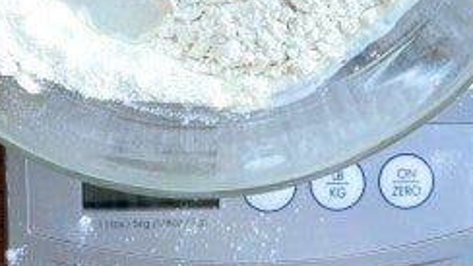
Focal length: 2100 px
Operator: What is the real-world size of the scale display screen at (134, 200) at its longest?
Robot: approximately 5.5 centimetres
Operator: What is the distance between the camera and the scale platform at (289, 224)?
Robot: approximately 83.1 centimetres
